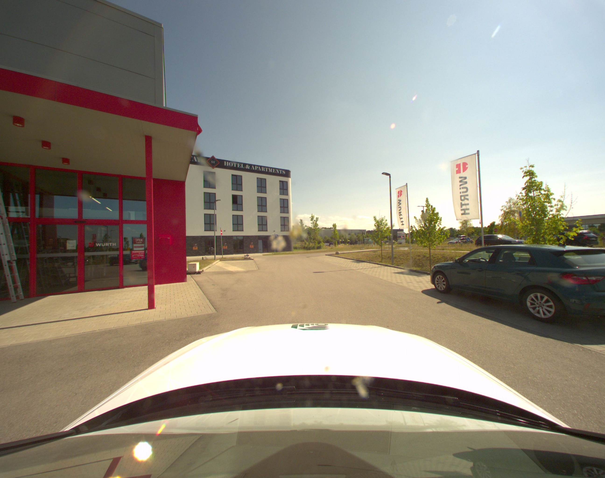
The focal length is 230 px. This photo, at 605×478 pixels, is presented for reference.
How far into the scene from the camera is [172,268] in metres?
8.78

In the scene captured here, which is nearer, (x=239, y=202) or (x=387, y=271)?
(x=387, y=271)

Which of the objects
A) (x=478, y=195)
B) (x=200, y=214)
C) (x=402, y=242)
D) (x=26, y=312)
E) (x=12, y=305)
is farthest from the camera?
(x=402, y=242)

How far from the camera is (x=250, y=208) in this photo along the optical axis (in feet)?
121

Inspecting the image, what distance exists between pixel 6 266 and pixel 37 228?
1.87 meters

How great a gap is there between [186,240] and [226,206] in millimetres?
27230

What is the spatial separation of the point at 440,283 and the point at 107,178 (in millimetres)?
12053

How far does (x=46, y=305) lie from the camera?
5820 mm

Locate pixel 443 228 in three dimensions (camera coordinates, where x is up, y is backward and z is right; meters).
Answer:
(0.62, -16.18, 9.79)

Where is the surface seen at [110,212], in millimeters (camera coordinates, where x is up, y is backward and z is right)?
(862, -7996, -6916)

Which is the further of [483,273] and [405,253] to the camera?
[405,253]

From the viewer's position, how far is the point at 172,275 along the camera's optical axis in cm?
875

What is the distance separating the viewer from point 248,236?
36.5m

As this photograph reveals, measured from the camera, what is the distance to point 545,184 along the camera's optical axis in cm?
1003

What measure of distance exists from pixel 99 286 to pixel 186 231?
324 cm

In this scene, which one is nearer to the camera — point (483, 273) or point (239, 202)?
point (483, 273)

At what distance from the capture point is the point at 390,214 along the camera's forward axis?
14.9m

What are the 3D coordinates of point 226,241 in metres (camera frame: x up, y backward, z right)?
(-0.57, -34.65, -12.24)

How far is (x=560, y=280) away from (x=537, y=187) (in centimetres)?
872

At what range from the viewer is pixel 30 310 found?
544 cm

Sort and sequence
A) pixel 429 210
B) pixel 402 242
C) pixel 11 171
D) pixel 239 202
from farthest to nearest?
pixel 402 242
pixel 239 202
pixel 429 210
pixel 11 171

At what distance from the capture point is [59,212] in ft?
24.1

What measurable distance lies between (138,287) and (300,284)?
578 cm
